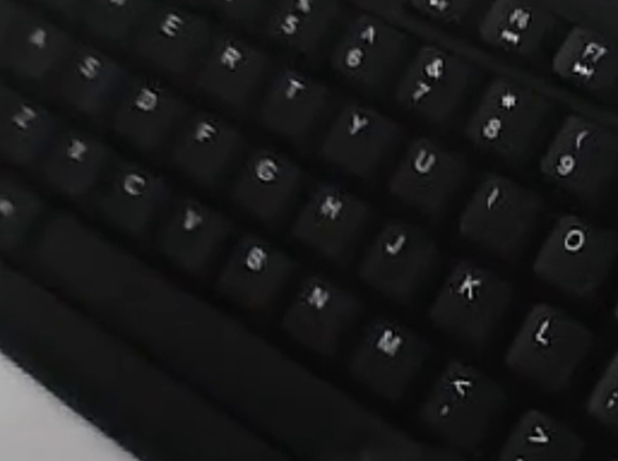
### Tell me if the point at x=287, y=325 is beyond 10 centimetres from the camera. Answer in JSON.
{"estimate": true}

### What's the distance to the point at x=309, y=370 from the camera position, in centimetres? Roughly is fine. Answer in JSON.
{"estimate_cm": 26}

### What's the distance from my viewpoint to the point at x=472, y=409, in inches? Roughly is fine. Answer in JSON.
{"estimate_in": 10}

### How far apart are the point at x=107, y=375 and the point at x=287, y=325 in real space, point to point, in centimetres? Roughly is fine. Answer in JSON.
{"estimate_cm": 5}

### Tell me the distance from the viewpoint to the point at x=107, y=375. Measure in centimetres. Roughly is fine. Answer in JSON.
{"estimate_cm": 28}

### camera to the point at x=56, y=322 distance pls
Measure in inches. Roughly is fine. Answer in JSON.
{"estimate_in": 11}

